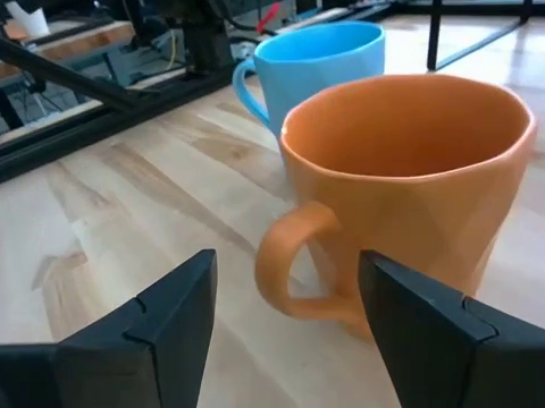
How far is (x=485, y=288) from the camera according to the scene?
0.593 feet

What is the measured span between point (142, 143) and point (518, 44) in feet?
1.476

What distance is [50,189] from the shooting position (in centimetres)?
34.8

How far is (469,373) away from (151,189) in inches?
11.38

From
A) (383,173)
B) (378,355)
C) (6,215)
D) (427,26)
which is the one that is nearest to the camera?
(378,355)

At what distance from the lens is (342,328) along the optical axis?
177 millimetres

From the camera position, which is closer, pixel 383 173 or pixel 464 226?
pixel 464 226

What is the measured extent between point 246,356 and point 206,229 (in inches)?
4.15

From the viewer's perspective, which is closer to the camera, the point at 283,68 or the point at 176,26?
the point at 283,68

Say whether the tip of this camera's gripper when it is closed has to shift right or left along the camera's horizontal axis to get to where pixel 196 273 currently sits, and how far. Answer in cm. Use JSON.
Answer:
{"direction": "left", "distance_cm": 2.5}

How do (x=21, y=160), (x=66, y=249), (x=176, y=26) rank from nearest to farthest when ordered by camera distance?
(x=66, y=249), (x=21, y=160), (x=176, y=26)

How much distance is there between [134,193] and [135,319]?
27.3 cm

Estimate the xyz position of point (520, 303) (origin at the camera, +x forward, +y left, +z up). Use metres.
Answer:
(0.172, -0.115, -0.046)

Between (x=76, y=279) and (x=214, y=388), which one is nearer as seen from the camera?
(x=214, y=388)

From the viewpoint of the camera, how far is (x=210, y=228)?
0.844 feet

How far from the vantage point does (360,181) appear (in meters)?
0.107

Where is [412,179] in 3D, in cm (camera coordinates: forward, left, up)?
(10.3, -3.9, 0.7)

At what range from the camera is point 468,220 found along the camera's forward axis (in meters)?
0.115

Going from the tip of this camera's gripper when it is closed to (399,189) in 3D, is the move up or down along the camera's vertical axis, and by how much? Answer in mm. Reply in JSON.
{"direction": "up", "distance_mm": 23}

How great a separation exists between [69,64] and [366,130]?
1.348 metres

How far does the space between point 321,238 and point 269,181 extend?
16.9 cm

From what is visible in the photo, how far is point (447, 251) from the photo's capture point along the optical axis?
0.400 ft

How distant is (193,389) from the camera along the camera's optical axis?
0.259ft

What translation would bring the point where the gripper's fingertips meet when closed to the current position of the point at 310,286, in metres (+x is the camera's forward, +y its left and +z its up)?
(0.092, -0.013, -0.026)

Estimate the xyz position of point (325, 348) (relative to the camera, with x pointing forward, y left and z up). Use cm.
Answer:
(17.0, -2.4, -6.7)

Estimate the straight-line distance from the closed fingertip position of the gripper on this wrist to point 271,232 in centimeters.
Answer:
1.3

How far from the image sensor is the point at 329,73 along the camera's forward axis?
0.214m
